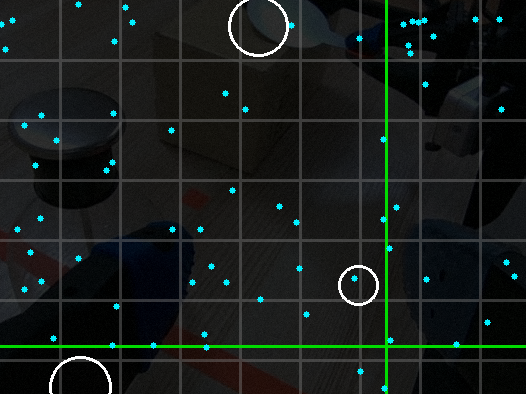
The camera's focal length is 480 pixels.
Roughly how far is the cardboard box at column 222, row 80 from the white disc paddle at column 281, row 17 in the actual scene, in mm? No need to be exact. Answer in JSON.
{"value_mm": 74}
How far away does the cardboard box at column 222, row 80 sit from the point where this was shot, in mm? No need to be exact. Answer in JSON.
{"value_mm": 375}
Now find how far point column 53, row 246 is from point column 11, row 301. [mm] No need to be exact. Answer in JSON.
{"value_mm": 107}
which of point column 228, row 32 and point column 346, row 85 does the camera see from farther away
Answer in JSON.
{"value": "point column 346, row 85"}
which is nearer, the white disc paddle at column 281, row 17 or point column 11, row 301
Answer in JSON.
{"value": "point column 11, row 301"}
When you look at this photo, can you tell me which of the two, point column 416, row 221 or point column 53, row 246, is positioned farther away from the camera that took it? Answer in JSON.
{"value": "point column 416, row 221"}
